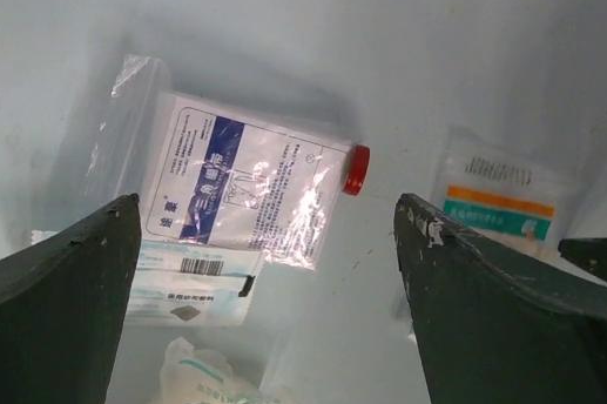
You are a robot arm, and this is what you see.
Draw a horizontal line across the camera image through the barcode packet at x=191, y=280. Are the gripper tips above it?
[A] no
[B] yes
B
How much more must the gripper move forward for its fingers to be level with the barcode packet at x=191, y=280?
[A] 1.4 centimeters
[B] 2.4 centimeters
B
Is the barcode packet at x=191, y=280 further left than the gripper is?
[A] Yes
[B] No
A
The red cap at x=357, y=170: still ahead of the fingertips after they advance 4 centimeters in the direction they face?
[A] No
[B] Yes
B
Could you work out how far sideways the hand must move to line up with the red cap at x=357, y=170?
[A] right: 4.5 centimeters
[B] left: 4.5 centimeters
A
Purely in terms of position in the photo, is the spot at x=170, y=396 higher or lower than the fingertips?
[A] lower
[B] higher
A
